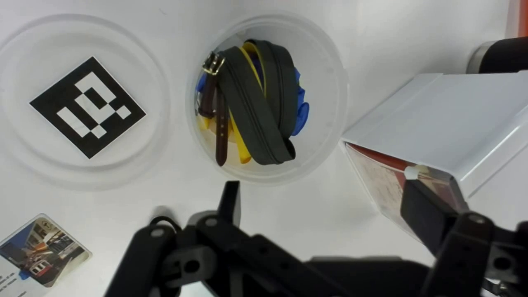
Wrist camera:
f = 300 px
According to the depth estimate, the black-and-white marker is 24.0 centimeters from the camera.
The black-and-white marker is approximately 5.8 centimeters in width.
